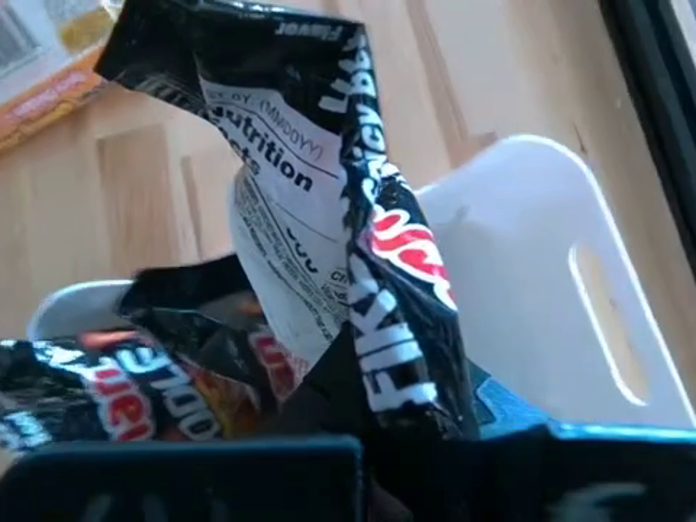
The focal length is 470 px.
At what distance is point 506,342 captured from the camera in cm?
21.4

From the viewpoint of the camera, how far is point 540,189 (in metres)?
0.17

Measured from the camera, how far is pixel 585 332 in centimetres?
20.2

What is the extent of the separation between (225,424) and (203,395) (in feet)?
0.04

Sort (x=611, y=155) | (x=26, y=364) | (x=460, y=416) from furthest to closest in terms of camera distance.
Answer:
(x=611, y=155) → (x=26, y=364) → (x=460, y=416)

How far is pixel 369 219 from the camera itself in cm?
7.2

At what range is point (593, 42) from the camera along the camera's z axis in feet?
0.80

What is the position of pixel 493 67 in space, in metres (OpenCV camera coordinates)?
(0.075, -0.100, 0.243)

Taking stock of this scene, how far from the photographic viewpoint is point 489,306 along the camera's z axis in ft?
0.70

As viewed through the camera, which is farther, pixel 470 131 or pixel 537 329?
pixel 470 131

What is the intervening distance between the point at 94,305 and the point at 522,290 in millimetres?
171

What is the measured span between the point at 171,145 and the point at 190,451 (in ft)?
0.77

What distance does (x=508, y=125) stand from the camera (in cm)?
23.9

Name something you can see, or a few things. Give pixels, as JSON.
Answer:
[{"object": "dark packet", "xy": [331, 218]}]

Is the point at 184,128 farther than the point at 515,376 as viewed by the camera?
Yes

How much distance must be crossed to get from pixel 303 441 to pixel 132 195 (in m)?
0.24

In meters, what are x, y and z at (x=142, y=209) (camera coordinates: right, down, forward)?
(-0.106, -0.027, 0.240)

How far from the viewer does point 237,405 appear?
0.14 metres
